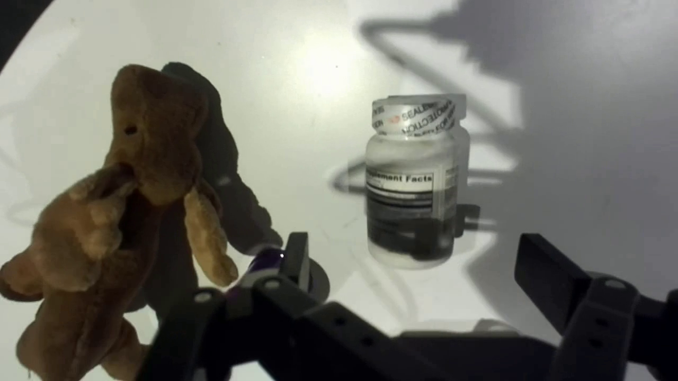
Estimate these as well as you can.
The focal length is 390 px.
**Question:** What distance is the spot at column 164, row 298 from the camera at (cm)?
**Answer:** 29.5cm

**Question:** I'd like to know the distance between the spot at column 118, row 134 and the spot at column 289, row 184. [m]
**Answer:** 0.097m

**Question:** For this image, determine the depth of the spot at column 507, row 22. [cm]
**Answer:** 19.0cm

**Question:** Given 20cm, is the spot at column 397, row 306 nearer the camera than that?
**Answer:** no

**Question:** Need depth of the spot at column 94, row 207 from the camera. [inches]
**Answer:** 7.2in

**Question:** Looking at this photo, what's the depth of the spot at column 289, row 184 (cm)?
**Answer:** 24.4cm

